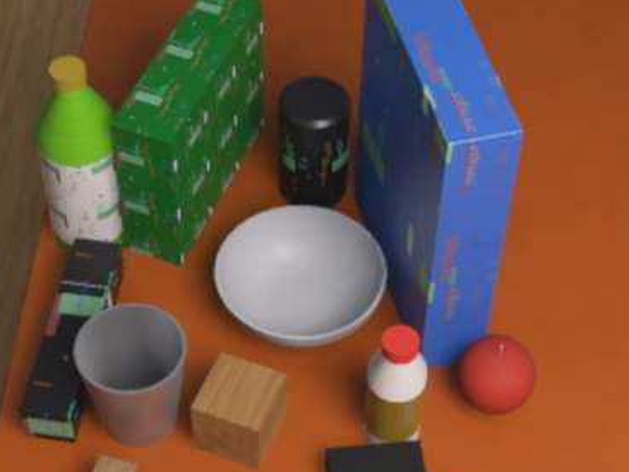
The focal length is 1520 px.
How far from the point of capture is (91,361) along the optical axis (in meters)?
1.264

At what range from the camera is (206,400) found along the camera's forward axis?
124.7 cm

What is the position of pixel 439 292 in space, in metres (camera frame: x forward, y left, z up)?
(1.259, -0.104, -0.047)

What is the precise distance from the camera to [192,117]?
1.323 m

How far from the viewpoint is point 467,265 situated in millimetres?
1240

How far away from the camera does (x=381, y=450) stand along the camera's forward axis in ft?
4.139

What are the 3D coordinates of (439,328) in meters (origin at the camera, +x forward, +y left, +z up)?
(1.300, -0.107, -0.079)

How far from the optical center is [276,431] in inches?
50.87

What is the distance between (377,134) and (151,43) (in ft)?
1.231

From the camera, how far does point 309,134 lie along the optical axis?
1377 mm

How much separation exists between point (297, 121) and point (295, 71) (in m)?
0.224

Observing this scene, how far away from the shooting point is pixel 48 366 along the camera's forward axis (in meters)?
1.290

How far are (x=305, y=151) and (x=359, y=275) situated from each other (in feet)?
0.403

